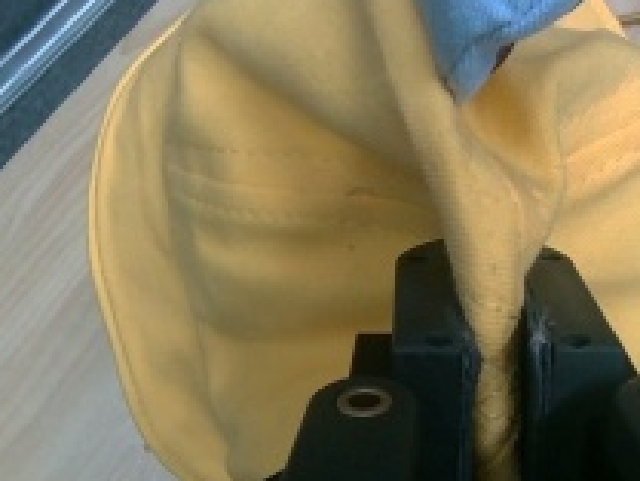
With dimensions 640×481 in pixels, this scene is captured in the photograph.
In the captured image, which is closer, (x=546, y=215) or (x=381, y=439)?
(x=381, y=439)

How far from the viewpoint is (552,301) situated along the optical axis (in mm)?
87

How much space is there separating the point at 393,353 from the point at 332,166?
6.3 cm

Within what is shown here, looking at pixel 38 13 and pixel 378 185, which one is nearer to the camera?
pixel 378 185

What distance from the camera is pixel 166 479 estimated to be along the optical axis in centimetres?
38.9

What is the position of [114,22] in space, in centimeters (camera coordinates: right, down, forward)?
(-34.5, -37.3, 122.6)

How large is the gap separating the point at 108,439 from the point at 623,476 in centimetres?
38.7

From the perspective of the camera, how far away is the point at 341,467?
6.3cm

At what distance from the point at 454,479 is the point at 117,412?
364mm

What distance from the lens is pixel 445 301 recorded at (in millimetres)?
90

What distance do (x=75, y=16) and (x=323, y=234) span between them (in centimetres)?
123.5

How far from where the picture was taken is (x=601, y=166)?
129 millimetres

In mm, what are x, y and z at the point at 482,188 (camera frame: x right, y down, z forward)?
(22, -7, 86)

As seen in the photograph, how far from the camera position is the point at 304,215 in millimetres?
141

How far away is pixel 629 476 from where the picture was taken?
6.3 centimetres

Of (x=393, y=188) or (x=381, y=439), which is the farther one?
(x=393, y=188)

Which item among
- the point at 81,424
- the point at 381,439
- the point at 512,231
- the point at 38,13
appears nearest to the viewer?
the point at 381,439

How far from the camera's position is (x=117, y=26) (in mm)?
1224

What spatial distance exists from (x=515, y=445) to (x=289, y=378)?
7.9 cm

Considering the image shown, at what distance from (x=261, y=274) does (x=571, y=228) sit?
0.218ft

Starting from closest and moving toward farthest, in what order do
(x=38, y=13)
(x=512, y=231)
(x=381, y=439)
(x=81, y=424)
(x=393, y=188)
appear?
(x=381, y=439), (x=512, y=231), (x=393, y=188), (x=81, y=424), (x=38, y=13)

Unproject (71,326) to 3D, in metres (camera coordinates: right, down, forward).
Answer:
(-0.150, 0.054, 0.433)

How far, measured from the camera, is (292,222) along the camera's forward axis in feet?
0.466
